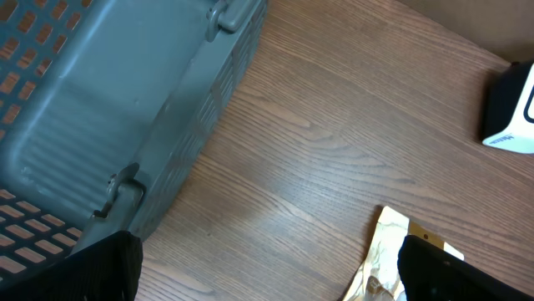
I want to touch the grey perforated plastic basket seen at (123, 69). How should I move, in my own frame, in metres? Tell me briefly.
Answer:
That's 0.212m left, 0.005m up and 0.335m forward.
